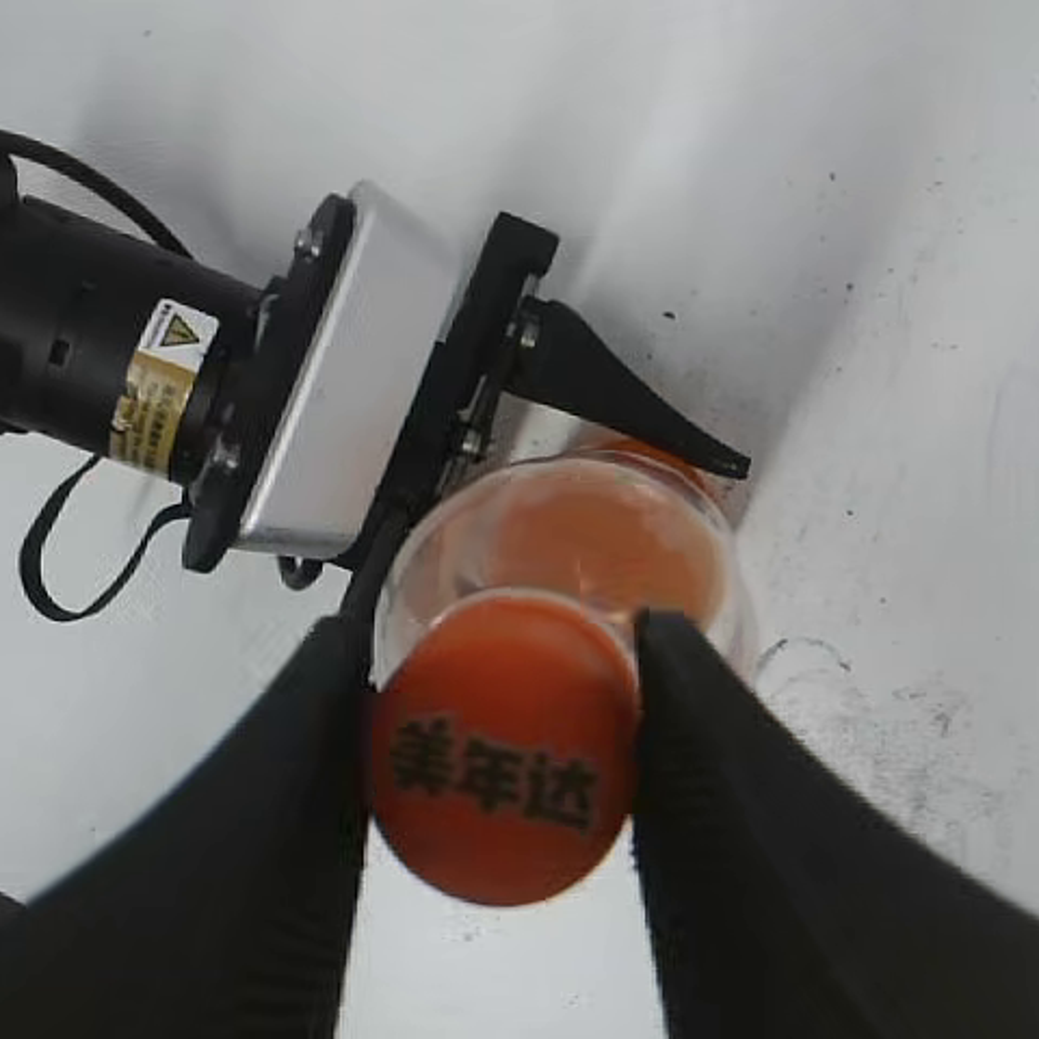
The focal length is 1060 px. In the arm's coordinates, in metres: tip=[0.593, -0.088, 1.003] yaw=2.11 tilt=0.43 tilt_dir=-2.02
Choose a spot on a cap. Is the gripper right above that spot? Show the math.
Cap: pixel (503, 752)
Going straight down, the gripper lands at: (505, 703)
Error right in the picture ~ 0.003 m
Error up in the picture ~ -0.001 m
Picture right, in the arm's axes = (cos(yaw), sin(yaw)) = (cos(2.11), sin(2.11)) = (-0.513, 0.858)
Picture up, in the arm's axes = (-sin(yaw), cos(yaw)) = (-0.858, -0.513)
Move = error right * picture right + error up * picture up = 0.003 * (-0.513, 0.858) + (-0.001) * (-0.858, -0.513) = (-0.001, 0.003) m
Target = tip + move = (0.593, -0.088) + (-0.001, 0.003) = (0.592, -0.085) m
Distance to move = sqrt((-0.001)**2 + 0.003**2) = 0.003 m
Lined up (within 0.02 m)? 0.003 < 0.02, so yes
